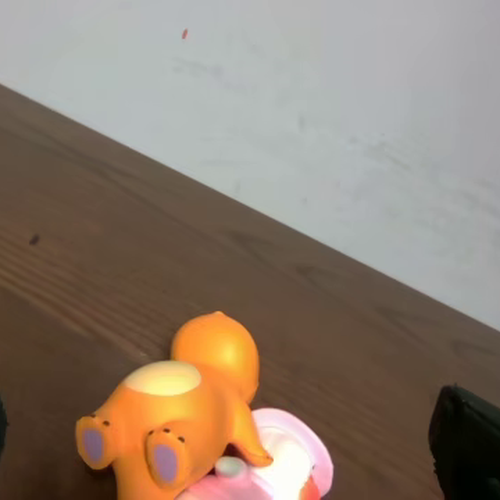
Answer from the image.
Query: Keeping the pink-white toy at (x=297, y=477) visible while masking the orange toy at (x=174, y=415), from which side of the image should a card slide in: left or right?
Options: right | left
Result: left
Query: Does the left side of the frame lie nearer to the orange toy at (x=174, y=415) than the right side does?
Options: yes | no
Result: yes
